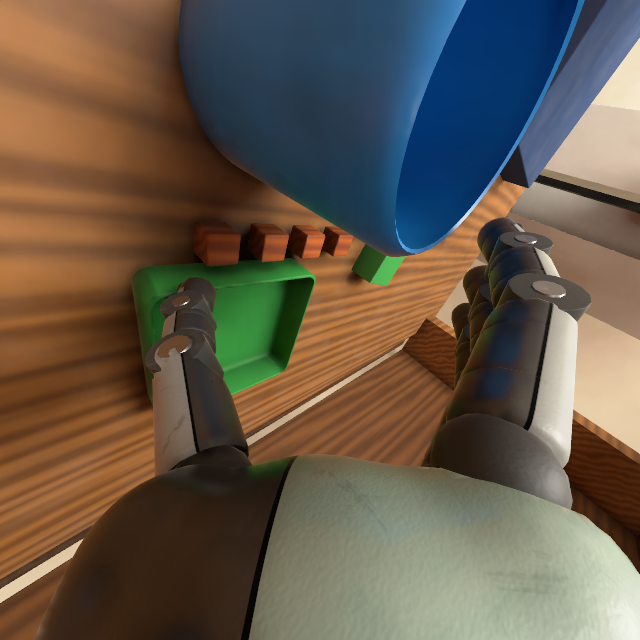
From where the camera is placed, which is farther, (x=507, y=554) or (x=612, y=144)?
(x=612, y=144)

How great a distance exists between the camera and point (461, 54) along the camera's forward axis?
0.342 ft

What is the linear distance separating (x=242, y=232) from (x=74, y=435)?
8.12 inches

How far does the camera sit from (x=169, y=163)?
0.132m

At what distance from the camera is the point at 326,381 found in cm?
51.9

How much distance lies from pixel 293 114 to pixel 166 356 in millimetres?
89

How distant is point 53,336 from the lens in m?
0.144

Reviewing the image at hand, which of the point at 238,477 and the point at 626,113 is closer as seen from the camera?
the point at 238,477

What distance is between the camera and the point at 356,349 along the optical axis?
1.714 ft

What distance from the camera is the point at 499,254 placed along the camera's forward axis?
0.089 metres

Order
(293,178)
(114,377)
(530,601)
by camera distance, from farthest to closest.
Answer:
(114,377)
(293,178)
(530,601)

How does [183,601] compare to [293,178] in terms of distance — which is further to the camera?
[293,178]

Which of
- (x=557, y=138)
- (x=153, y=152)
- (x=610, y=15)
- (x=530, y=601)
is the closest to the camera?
(x=530, y=601)

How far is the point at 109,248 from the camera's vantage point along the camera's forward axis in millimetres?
137

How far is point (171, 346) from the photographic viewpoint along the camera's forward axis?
91mm

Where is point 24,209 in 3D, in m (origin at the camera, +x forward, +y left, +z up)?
(0.108, 0.130, 0.048)

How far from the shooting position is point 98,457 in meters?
0.225

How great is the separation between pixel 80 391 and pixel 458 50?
29.0 centimetres

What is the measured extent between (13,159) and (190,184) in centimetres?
6.7

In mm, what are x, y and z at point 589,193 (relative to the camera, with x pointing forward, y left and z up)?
(928, -1011, 475)

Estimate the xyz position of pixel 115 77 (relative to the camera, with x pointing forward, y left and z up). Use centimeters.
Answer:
(10.3, 8.5, 10.1)

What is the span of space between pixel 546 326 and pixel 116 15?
178mm

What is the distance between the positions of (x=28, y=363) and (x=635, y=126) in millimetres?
1350
